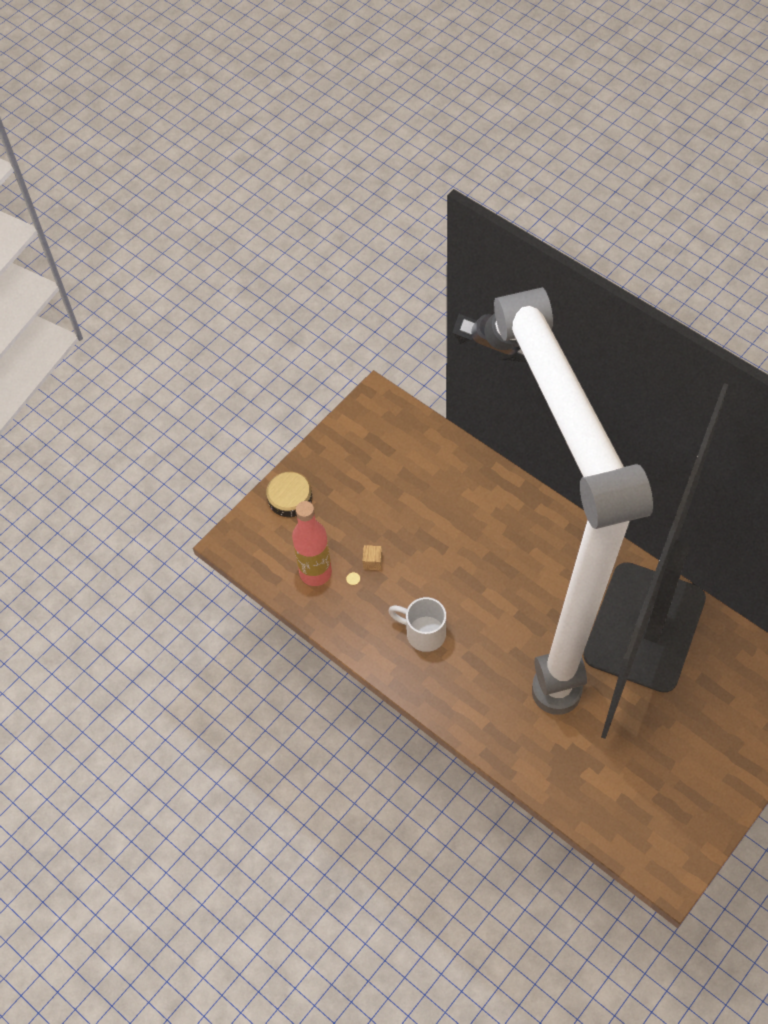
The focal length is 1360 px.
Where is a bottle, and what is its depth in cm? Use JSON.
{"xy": [311, 547], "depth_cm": 236.6}
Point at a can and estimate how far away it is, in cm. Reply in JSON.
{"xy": [288, 493], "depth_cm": 254.9}
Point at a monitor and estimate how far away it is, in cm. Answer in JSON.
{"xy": [627, 601], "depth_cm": 244.0}
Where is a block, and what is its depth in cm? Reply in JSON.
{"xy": [372, 557], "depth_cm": 247.8}
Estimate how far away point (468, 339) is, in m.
2.21
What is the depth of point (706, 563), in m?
2.89
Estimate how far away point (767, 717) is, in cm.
233.2
